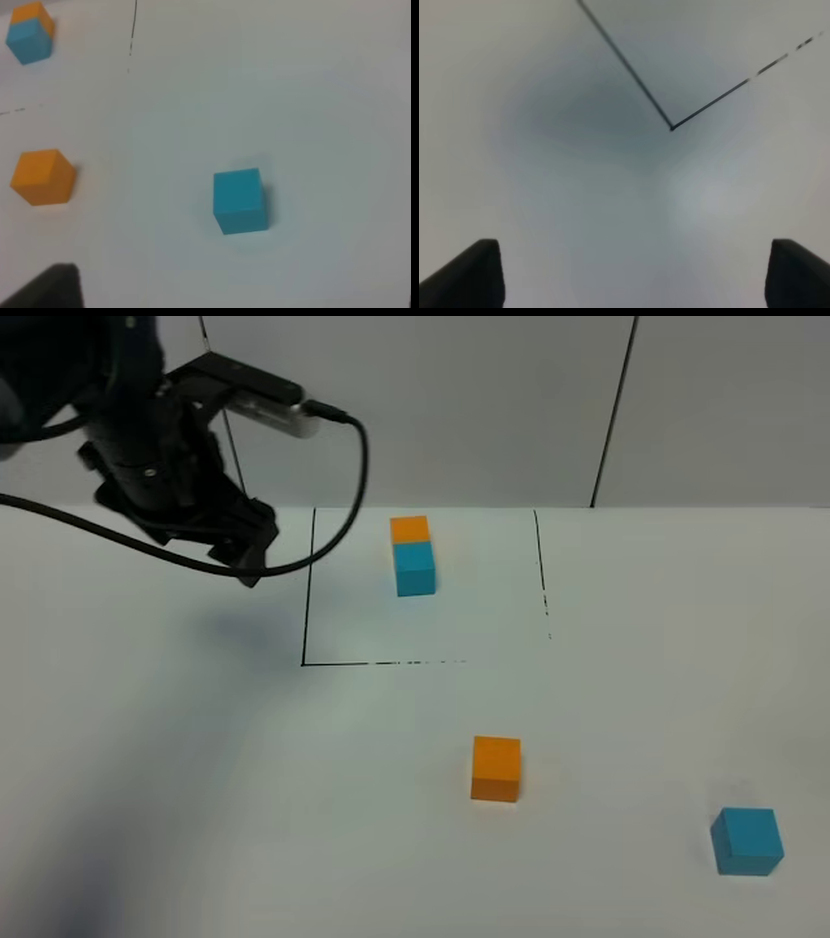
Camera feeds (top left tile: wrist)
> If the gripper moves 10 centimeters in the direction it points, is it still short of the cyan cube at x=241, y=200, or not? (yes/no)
Yes.
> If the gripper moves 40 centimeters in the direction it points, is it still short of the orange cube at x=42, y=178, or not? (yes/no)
No.
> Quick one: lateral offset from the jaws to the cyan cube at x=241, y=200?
Roughly 0.014 meters to the right for the cyan cube at x=241, y=200.
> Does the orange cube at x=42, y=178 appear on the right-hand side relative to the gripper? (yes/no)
No.
